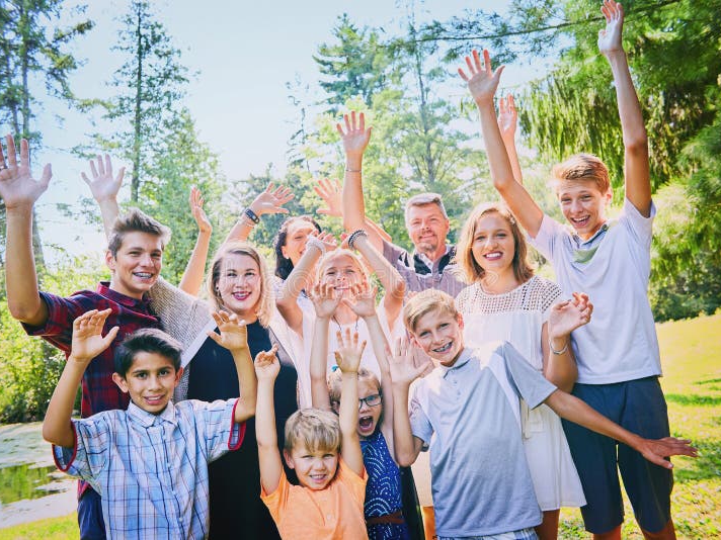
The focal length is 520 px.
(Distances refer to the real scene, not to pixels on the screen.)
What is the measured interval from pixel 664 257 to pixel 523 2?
87.0 inches

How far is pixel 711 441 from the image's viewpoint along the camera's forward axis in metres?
5.30

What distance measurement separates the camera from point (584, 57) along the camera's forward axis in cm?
378

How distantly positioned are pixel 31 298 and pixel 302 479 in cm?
124

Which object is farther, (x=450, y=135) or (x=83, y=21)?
(x=450, y=135)

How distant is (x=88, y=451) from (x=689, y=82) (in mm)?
4790

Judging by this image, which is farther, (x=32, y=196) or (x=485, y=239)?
(x=485, y=239)

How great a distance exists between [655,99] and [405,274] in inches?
115

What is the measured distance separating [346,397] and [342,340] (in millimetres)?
420

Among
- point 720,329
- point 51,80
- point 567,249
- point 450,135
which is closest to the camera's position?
point 567,249

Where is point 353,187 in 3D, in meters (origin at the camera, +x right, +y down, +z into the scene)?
(-0.04, -0.49, 3.06)

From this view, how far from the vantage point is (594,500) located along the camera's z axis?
2211 mm

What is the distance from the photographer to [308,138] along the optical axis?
11661 millimetres

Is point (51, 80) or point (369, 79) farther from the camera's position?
point (369, 79)

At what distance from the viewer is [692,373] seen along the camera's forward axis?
891 centimetres

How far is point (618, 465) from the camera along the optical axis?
247 centimetres

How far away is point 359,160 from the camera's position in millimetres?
3098

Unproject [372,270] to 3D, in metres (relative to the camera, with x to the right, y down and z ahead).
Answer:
(0.07, 0.00, 3.19)

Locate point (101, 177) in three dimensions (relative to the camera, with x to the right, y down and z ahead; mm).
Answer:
(-1357, -486, 2726)

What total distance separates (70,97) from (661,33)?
34.4 ft

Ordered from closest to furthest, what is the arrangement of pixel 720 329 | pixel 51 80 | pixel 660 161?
pixel 660 161, pixel 51 80, pixel 720 329

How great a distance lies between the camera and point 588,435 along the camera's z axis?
2.27 metres

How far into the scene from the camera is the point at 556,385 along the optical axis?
2215mm
